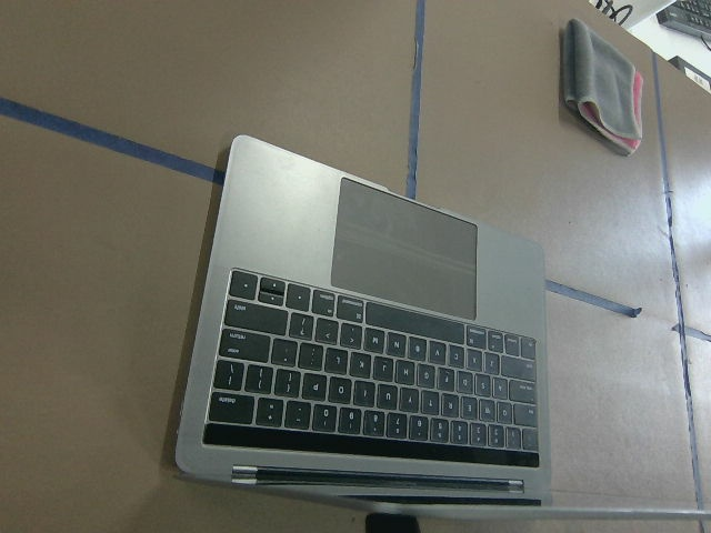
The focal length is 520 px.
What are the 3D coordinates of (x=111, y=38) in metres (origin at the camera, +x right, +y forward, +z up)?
(-0.155, 0.326, 0.147)

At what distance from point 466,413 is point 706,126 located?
2.181 feet

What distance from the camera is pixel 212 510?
0.967ft

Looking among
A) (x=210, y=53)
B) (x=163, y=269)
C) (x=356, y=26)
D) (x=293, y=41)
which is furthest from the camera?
(x=356, y=26)

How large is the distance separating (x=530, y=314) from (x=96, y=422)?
0.349 meters

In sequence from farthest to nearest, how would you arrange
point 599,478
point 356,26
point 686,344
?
point 686,344, point 599,478, point 356,26

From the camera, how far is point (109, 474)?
0.894ft

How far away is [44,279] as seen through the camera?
27.7 centimetres

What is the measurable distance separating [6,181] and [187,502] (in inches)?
7.95

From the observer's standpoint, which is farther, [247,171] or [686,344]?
[686,344]

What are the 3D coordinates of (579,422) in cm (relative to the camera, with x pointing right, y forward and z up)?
(20.4, 47.3, -14.0)

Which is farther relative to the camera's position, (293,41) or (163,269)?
(293,41)

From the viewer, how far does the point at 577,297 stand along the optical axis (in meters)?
0.514

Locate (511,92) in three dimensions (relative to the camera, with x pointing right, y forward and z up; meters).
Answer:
(0.161, 0.534, 0.183)

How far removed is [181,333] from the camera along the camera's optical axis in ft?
1.008

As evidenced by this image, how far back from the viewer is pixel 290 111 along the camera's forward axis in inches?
15.14

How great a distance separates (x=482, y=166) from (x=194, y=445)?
346 mm

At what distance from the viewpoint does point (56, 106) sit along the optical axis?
300mm

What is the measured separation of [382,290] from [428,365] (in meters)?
0.067

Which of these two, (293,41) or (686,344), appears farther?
(686,344)

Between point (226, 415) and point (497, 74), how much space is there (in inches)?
16.68

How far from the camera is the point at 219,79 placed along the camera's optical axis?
0.359m

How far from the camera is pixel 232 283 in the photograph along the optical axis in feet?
1.059
